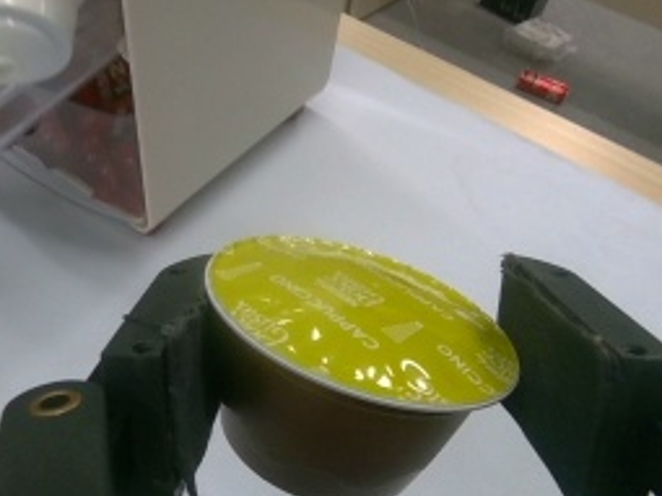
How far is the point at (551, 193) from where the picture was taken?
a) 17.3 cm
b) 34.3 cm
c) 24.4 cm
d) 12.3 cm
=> b) 34.3 cm
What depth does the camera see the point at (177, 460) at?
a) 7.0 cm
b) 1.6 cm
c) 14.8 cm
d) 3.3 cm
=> a) 7.0 cm
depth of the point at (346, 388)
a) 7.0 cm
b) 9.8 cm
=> a) 7.0 cm
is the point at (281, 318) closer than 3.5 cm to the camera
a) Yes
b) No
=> b) No
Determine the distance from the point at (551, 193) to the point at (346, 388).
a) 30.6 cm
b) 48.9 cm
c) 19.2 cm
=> a) 30.6 cm
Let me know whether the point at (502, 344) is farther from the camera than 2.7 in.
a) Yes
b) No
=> a) Yes
